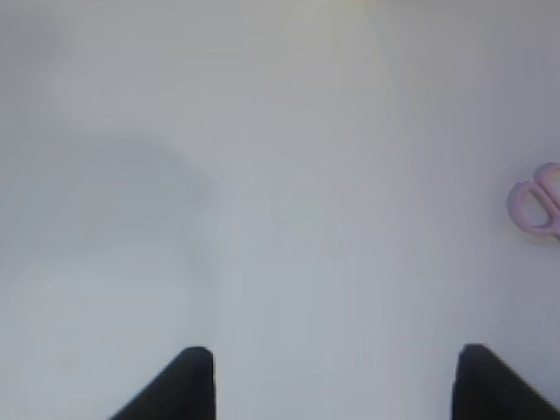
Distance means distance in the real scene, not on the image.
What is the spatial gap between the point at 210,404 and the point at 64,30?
0.348 metres

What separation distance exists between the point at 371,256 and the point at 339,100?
0.338ft

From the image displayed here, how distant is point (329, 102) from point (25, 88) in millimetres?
188

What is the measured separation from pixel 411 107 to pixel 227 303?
0.172 metres

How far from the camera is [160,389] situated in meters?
0.100

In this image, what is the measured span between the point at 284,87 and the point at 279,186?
0.064 metres

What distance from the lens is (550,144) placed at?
1.309 feet

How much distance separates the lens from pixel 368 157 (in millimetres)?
396

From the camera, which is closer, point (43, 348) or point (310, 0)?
point (43, 348)

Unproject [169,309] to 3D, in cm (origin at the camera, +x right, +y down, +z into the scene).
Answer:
(-6.7, 6.1, 38.2)

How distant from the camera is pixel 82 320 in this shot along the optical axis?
380 millimetres

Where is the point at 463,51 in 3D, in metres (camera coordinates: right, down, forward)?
(0.121, -0.105, 0.407)

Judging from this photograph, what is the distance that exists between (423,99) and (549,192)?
0.332 feet

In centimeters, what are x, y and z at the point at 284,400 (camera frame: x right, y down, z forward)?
(0.3, 11.6, 37.6)

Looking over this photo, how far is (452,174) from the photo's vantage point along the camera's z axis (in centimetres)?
39.6

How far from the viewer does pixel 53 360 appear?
377mm

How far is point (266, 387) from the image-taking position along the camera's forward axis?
1.236 feet

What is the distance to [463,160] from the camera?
1.302ft

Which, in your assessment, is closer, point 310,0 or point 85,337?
point 85,337

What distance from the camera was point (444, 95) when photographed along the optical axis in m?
0.402
